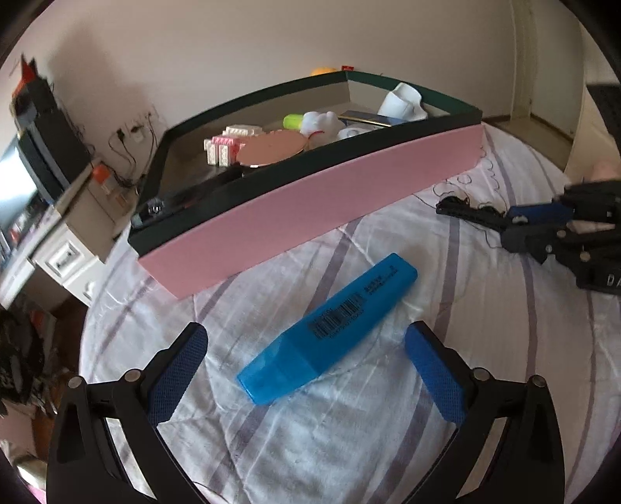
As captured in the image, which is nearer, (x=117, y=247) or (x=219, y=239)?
(x=219, y=239)

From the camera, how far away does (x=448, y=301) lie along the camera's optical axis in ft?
0.36

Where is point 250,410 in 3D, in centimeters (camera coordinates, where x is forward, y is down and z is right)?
(9.0, 7.3, -2.7)

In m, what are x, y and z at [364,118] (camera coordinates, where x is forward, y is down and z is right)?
(0.172, -0.110, 0.045)

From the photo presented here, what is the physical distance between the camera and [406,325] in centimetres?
10.6

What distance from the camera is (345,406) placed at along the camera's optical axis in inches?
3.42

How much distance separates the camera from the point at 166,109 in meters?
0.82

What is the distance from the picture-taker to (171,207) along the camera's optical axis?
3.71 inches

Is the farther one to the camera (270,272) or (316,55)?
(316,55)

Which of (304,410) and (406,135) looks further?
(406,135)

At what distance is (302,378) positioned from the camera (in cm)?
9.0

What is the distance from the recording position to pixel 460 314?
4.07 inches

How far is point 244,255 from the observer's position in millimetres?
139

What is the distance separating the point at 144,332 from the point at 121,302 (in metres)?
0.05

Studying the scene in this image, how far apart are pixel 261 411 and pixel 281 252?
0.307 ft

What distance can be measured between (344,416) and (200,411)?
0.07 m

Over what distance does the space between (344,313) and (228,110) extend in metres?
0.29
